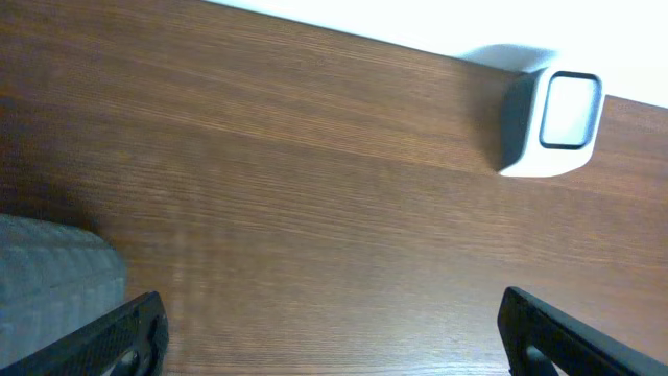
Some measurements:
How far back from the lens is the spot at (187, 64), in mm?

Depth: 383 millimetres.

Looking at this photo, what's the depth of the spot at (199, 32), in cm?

About 39.0 centimetres from the camera.

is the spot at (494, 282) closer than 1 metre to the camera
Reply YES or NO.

YES

